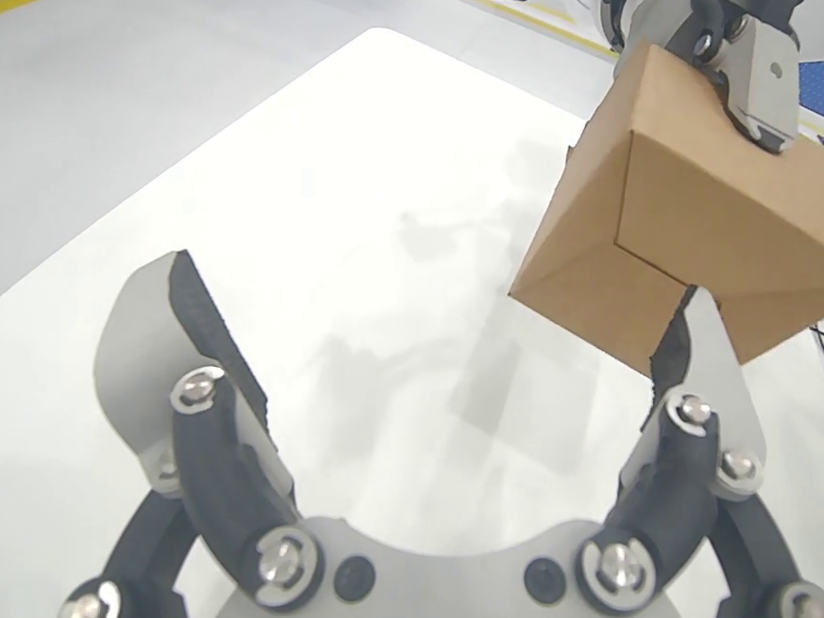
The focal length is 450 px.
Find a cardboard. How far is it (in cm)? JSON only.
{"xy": [664, 201], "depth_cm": 12.4}
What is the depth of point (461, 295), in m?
0.34
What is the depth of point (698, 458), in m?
0.07
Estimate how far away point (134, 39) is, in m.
1.47
